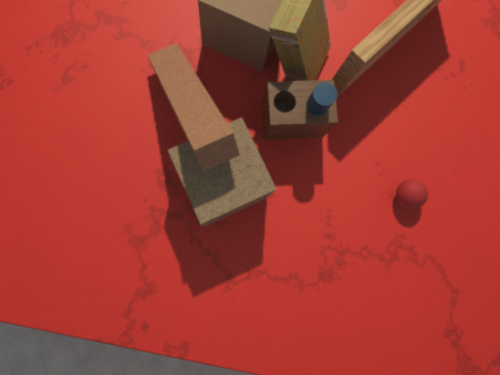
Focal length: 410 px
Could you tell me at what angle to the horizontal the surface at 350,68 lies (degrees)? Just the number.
90
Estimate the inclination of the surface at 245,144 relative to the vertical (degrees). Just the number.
90
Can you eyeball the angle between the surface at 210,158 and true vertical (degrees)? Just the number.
36
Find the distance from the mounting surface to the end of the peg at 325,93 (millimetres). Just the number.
38
